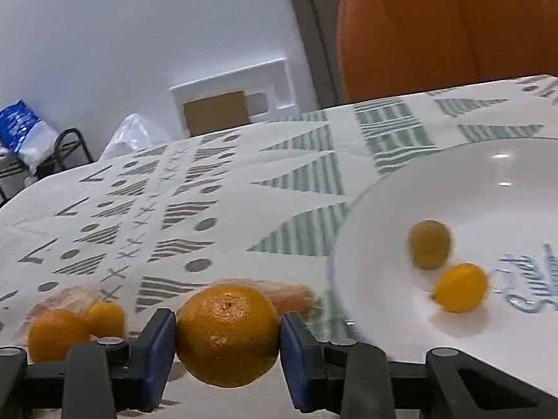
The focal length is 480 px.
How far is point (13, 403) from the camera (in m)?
0.073
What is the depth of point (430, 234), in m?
0.239
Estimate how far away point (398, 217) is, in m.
0.266
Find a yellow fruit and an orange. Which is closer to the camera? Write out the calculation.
Yellow fruit: at (462, 290), depth ≈ 20.3 cm
Orange: at (229, 327), depth ≈ 12.1 cm
Compare the depths: 12.1 < 20.3
Answer: orange
